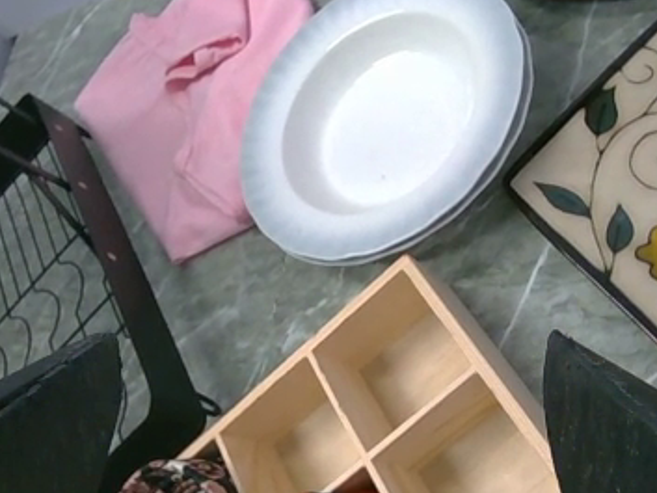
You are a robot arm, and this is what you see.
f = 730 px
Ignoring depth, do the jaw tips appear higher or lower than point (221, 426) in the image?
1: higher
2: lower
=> 1: higher
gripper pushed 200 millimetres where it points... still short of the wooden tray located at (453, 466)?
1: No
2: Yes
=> 1: No
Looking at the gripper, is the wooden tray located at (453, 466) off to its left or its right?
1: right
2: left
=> 1: right
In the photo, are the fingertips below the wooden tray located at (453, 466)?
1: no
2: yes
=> 1: no
